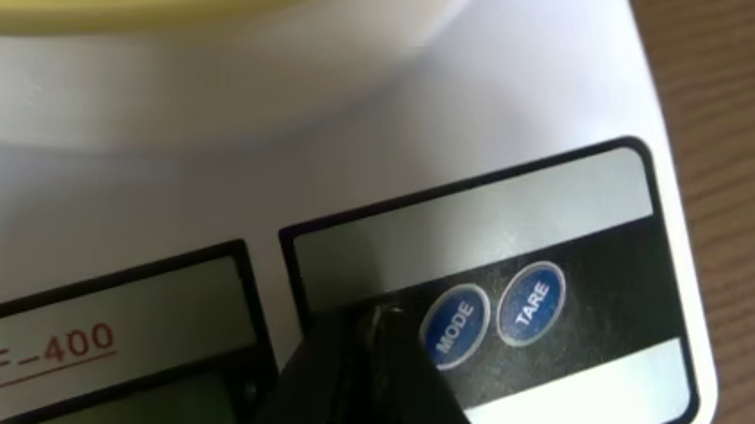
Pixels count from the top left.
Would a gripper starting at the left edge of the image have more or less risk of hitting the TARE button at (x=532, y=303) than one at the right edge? less
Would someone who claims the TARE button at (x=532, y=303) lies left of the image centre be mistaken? yes
